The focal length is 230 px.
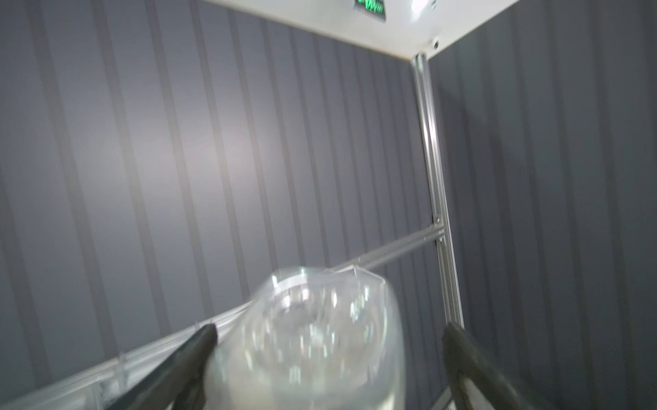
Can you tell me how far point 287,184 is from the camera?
1.412ft

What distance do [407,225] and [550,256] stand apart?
1.036ft

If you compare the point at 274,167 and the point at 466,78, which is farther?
the point at 466,78

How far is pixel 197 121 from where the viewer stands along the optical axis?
0.35 metres

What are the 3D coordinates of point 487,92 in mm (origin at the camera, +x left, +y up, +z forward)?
(-398, 264, 575)

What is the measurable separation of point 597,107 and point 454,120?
0.27m

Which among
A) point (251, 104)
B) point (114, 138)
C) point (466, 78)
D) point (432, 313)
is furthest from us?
point (432, 313)

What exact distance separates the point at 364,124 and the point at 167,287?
48.5 cm

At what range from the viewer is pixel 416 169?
670mm

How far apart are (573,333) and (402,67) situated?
0.74 m

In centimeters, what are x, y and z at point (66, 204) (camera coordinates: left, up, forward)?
(30.1, 0.0, 26.4)

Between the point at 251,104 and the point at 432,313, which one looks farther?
the point at 432,313

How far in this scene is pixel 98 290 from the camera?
0.904 ft

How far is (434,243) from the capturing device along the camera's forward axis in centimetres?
71.1

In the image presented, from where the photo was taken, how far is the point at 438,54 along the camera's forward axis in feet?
2.15

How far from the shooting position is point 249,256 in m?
0.38

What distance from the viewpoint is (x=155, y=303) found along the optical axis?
0.31m

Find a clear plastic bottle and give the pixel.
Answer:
(320,337)
